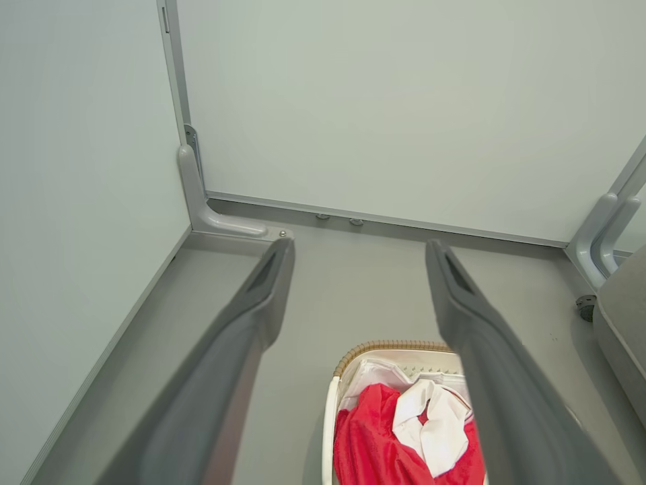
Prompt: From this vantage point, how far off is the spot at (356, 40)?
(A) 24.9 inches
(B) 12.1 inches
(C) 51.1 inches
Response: (A) 24.9 inches

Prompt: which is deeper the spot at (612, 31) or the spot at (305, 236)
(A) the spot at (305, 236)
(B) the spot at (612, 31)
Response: (A) the spot at (305, 236)

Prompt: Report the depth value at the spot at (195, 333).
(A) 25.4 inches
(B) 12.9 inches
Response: (A) 25.4 inches

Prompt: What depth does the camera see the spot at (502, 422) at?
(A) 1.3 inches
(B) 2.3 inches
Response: (B) 2.3 inches

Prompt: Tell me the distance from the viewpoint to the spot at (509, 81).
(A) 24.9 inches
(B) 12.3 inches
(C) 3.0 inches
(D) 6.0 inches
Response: (A) 24.9 inches

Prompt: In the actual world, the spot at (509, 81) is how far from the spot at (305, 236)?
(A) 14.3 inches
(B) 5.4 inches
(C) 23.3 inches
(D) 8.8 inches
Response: (C) 23.3 inches

